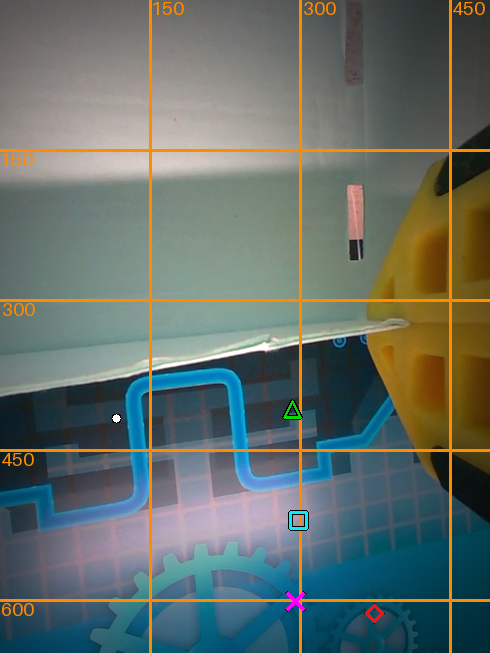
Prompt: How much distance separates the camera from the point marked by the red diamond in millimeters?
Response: 503 mm

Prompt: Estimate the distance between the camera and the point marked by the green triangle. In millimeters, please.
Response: 483 mm

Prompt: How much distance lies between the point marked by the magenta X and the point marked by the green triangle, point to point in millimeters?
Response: 236 mm

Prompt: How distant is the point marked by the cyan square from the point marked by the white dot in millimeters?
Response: 252 mm

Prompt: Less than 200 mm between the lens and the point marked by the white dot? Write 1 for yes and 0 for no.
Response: 0

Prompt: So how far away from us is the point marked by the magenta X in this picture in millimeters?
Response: 482 mm

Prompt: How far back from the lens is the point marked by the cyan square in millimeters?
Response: 484 mm

